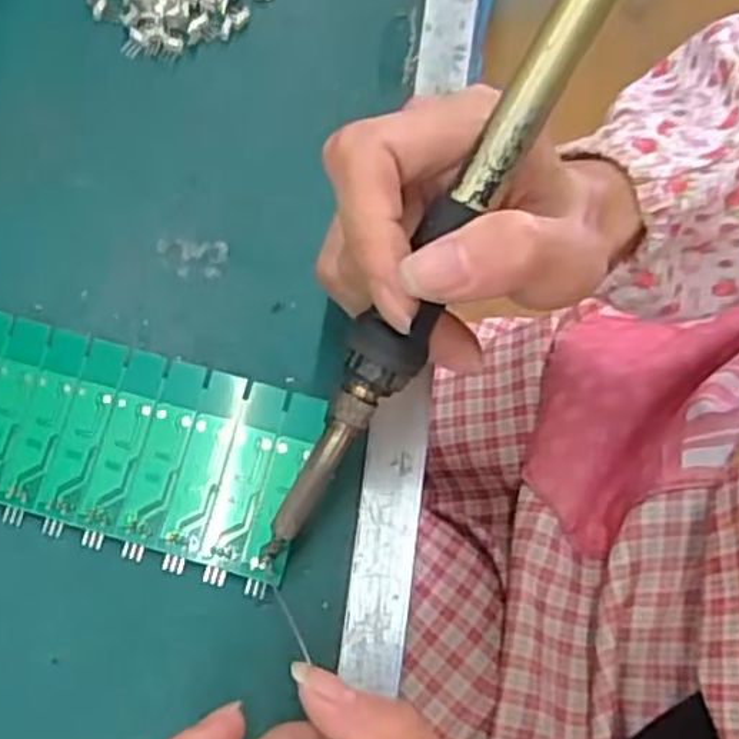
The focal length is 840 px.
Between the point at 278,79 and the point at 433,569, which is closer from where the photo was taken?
the point at 278,79

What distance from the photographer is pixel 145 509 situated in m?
0.262

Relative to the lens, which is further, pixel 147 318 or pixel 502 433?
pixel 502 433

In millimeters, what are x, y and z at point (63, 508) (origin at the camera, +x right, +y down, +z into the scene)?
(-100, 46, 258)

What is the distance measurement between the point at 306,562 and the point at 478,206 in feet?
0.391

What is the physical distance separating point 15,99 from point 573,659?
0.349m

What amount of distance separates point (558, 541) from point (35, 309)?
0.907ft

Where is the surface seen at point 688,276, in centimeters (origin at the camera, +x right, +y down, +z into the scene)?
(11.2, -3.0, 34.4)

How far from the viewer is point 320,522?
0.904 feet

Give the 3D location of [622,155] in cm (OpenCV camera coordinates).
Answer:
(7.9, -6.7, 31.2)

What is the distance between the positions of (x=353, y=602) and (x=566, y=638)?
0.618 feet

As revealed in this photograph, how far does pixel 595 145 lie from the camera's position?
0.318 metres

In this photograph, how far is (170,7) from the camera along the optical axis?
35.1 centimetres

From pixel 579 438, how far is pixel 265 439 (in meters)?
0.228

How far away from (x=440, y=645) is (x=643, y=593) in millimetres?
94

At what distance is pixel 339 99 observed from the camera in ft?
1.158

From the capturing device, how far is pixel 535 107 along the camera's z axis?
0.229 meters

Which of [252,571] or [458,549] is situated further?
[458,549]

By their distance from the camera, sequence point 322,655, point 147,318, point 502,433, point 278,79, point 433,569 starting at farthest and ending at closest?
1. point 502,433
2. point 433,569
3. point 278,79
4. point 147,318
5. point 322,655

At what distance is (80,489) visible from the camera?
0.261 metres

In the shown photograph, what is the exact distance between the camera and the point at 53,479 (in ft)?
0.855

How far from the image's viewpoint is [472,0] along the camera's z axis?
378mm

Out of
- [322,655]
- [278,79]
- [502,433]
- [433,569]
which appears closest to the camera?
[322,655]
